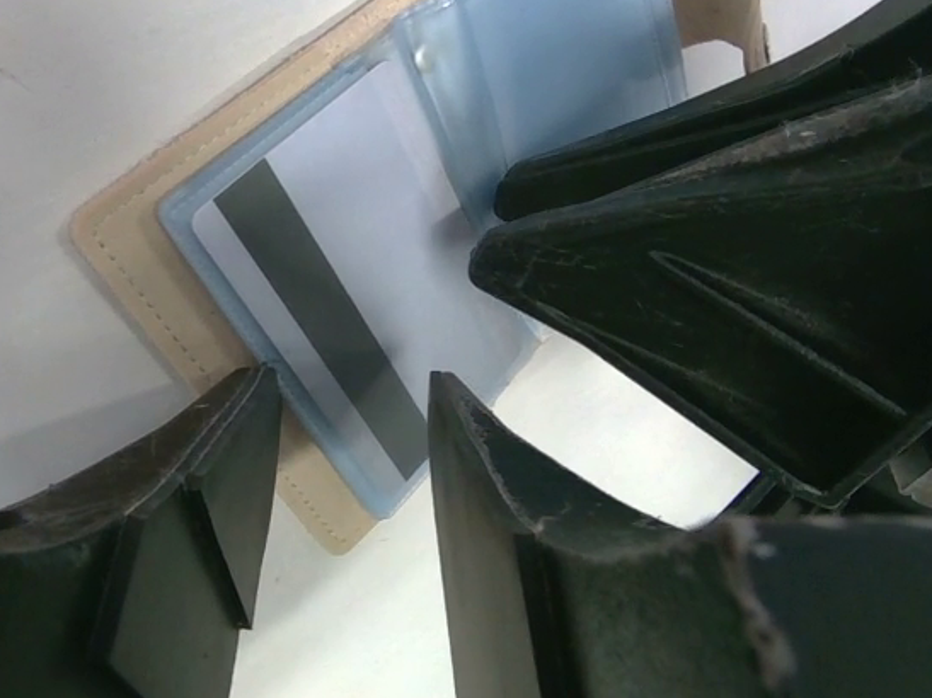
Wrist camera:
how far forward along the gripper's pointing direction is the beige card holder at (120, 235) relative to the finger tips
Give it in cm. Moving straight along its axis, the tool tip reaches the level of the beige card holder after 0.9 cm.
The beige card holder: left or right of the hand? Horizontally, the beige card holder is offset from the gripper to the left.
